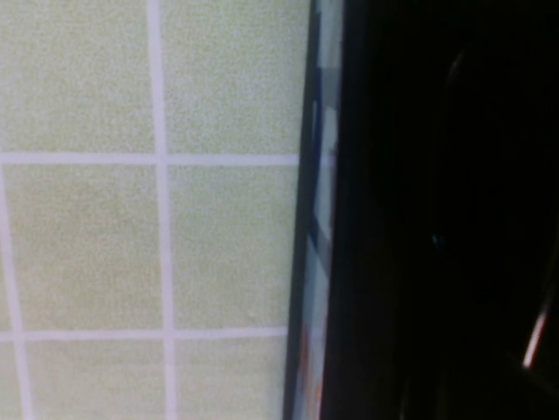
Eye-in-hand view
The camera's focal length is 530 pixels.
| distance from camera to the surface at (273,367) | 14.8 cm. |
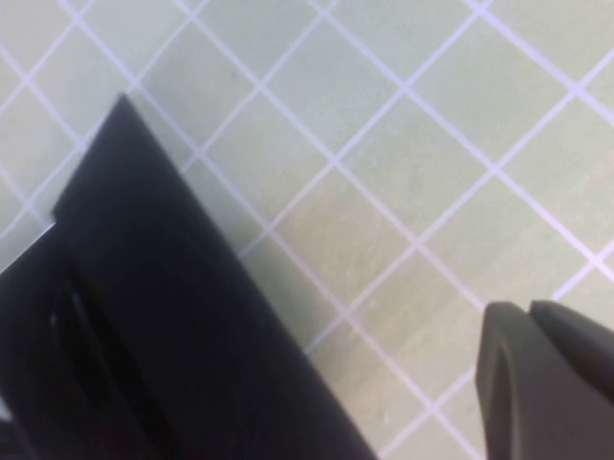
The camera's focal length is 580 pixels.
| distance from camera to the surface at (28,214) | 28.3 cm. |
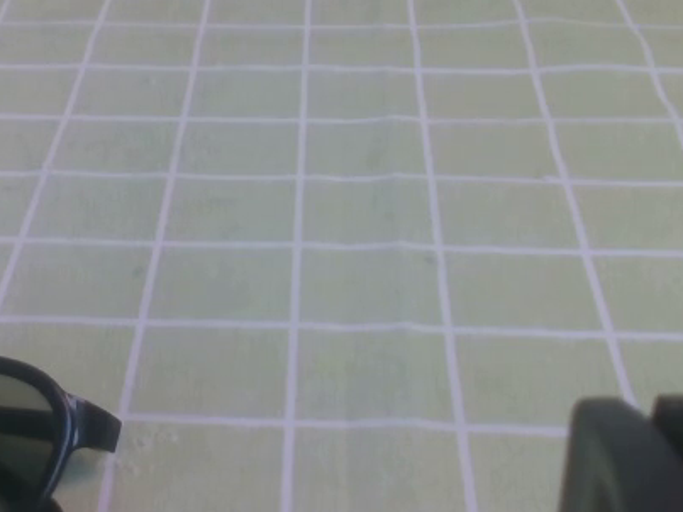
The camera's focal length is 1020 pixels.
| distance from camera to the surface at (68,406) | 29.5 cm. |
